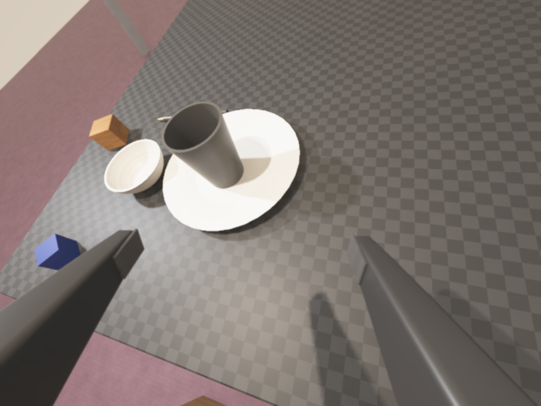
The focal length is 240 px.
(1) Distance of the plate at [257, 183] from the lens? Reply in plain English.
Solution: 31 centimeters or so.
(2) What distance separates the block at [109, 132] from the camera? Reply in plain English.
Solution: The block at [109, 132] sits about 40 centimeters away.
(3) In terms of distance from the camera, by what margin does the cube at [56, 252] exceed the cup at [211, 153]? Reply in plain English.
Solution: Roughly 6 centimeters farther from the camera.
